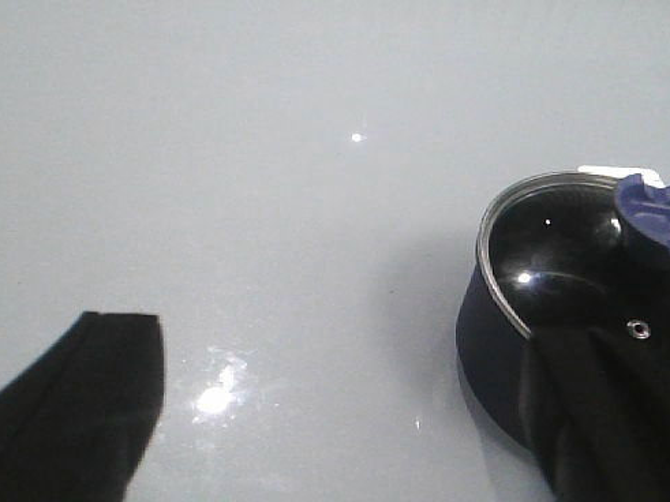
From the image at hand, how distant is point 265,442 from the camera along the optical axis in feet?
1.230

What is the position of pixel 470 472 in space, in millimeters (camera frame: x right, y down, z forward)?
(73, 120, 372)

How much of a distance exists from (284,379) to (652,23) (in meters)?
0.654

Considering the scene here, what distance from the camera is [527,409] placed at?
0.347 feet

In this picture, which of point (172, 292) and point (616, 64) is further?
point (616, 64)

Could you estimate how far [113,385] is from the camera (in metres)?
0.093

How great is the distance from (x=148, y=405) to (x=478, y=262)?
0.274 metres

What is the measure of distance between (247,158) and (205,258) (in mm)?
113

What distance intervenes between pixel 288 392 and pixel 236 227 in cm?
14.0

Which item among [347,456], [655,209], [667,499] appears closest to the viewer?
[667,499]

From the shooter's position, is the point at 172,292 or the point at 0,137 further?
the point at 0,137

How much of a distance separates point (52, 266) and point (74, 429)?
1.289 ft

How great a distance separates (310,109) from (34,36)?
0.275 m

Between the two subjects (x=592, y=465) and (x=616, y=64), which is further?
(x=616, y=64)

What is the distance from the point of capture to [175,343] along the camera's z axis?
414mm

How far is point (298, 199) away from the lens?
20.11 inches

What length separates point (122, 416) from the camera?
94 millimetres

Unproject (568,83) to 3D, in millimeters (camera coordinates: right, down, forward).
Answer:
(236, -169, 666)

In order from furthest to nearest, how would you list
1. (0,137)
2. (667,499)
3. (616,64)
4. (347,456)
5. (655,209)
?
(616,64) > (0,137) > (347,456) > (655,209) > (667,499)

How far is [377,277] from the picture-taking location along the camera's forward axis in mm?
463

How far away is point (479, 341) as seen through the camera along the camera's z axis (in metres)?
0.376

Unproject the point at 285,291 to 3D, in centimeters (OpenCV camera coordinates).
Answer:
(-3.3, 2.7, 44.8)

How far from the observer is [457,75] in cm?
65.6
